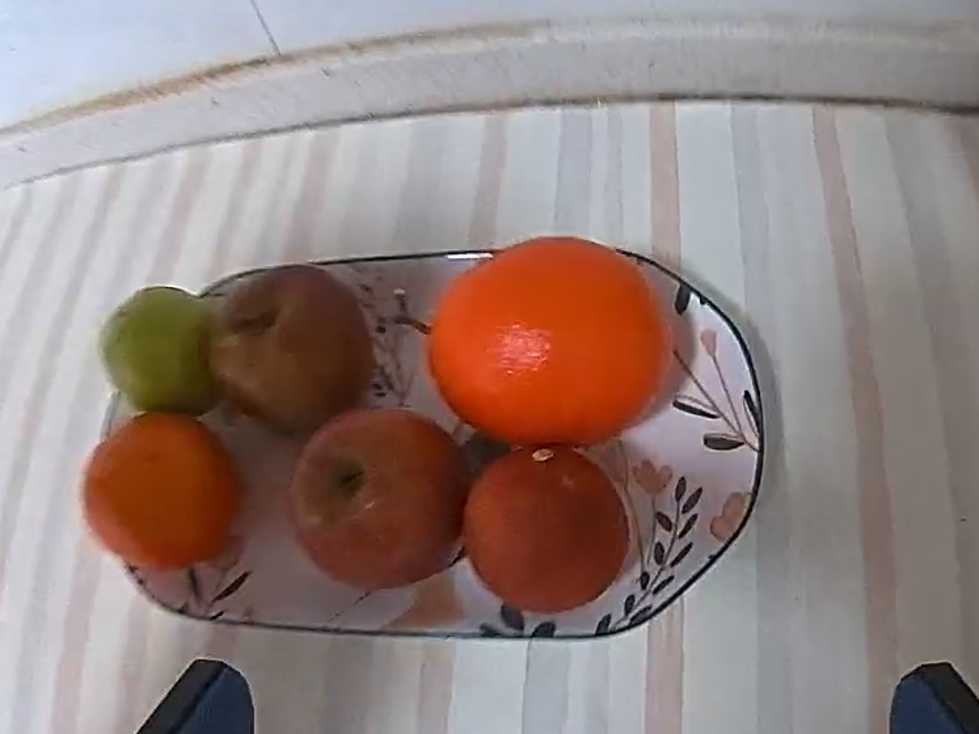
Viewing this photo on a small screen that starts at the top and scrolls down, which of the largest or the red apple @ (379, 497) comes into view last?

the red apple

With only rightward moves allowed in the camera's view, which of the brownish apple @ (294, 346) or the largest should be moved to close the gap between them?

the brownish apple

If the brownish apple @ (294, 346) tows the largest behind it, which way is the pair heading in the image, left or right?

left

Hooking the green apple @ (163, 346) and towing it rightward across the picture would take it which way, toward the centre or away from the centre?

toward the centre

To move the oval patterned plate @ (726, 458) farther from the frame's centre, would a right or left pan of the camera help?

left

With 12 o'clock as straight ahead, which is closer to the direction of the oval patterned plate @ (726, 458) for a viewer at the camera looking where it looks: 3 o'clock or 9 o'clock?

3 o'clock

